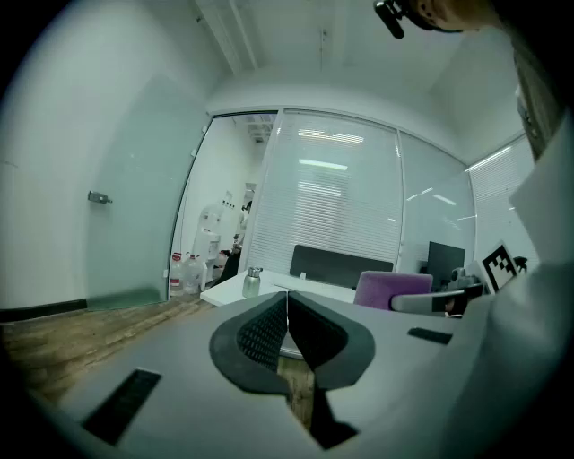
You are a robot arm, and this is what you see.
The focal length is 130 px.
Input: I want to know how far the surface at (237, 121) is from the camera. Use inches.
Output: Approximately 92.8 in
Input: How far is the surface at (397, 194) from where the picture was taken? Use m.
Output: Approximately 1.010 m
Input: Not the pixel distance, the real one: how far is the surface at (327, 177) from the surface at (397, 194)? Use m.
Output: Approximately 0.674 m
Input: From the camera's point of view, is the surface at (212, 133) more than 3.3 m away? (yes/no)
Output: No
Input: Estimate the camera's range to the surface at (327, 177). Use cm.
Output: Approximately 110.7 cm
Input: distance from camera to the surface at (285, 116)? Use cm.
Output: Approximately 123.4 cm
